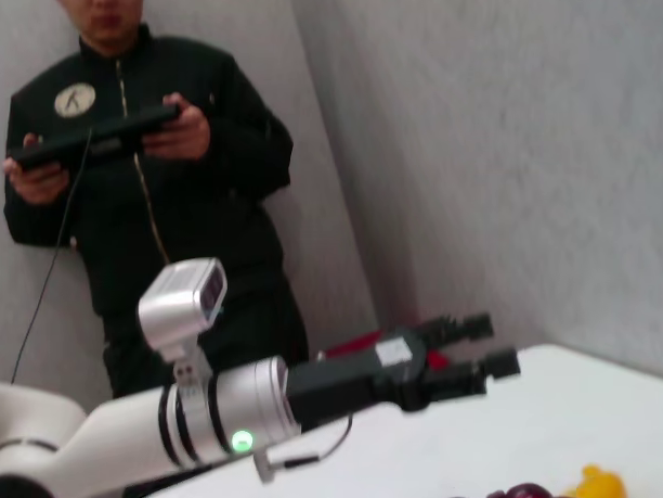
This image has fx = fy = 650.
depth of the banana located at [599, 489]
A rough figure will do.
=> The distance between the lens and the banana located at [599, 489] is 55 cm.
Depth check: which is nearer the camera, the spot at [372, 329] or the spot at [285, 488]?
=> Of the spot at [372, 329] and the spot at [285, 488], the camera is closer to the spot at [285, 488].
please estimate depth for the spot at [230, 221]
A rough figure will do.
=> From the lens, the spot at [230, 221] is about 125 cm away.
Is the camera more than 70 cm away from the spot at [353, 157]? Reply YES or NO.
=> YES
